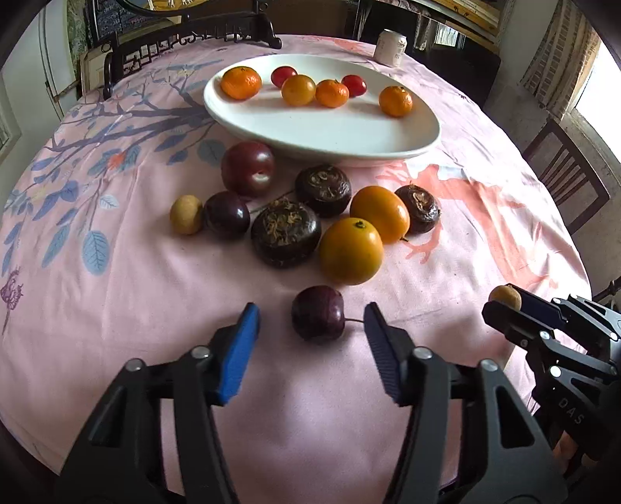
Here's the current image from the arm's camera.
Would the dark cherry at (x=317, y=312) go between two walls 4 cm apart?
yes

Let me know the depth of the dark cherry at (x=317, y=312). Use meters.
0.107 m

